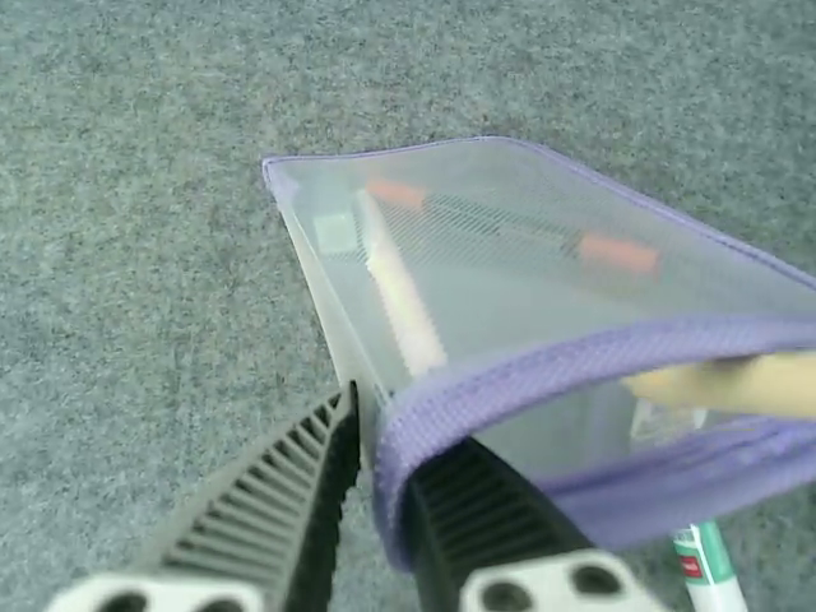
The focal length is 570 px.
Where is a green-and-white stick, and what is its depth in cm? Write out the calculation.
Pixel: (703, 570)
Edge pixels: (685, 580), (731, 563)
Size in pixels = √((731 − 685)² + (580 − 563)²) = 49 px
Physical size ≈ 2.0 cm
Distance from the camera = focal length × physical size ÷ size in pixels = 570 × 2.0 ÷ 49 = 23.3 cm
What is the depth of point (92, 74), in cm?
29.5
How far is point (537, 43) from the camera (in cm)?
31.1
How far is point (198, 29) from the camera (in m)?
0.30
